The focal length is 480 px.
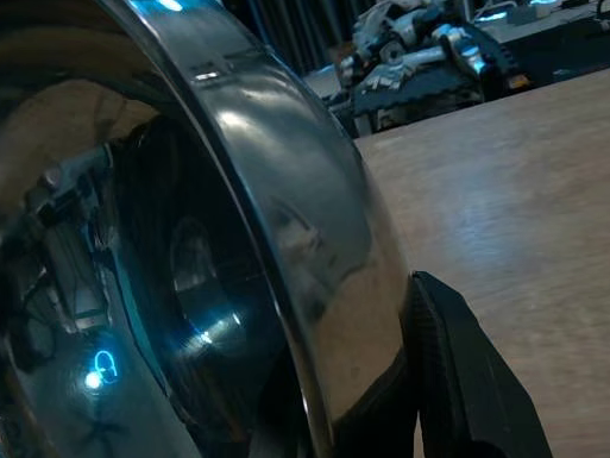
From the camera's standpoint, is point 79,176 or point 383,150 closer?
point 79,176

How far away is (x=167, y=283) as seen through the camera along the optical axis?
6.52 inches

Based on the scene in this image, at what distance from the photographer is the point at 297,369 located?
65 mm

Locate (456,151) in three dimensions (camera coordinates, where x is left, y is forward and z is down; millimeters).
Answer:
(-119, 377, -61)

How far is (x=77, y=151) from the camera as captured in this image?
0.160m

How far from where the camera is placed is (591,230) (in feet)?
0.796

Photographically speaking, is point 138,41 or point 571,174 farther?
point 571,174

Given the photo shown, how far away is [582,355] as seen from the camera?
189mm

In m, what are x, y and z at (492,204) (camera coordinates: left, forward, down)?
(-0.117, 0.296, -0.016)

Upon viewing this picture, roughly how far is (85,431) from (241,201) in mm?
150

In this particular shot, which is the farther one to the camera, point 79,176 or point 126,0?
point 79,176

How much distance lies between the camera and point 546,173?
11.91 inches

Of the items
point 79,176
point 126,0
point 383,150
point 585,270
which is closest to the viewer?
point 126,0

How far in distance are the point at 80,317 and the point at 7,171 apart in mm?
55

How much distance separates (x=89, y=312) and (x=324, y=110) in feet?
0.428

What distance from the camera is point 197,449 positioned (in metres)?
0.162

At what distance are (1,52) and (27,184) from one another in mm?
51

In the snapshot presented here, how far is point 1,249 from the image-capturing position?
0.566 feet

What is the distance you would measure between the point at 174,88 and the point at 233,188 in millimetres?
16

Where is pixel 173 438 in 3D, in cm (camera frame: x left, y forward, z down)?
(4.5, 16.5, 7.1)

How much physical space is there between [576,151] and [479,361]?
29.1 cm

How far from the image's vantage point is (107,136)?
15.3cm

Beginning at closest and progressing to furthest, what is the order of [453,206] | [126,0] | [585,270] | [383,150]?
[126,0], [585,270], [453,206], [383,150]
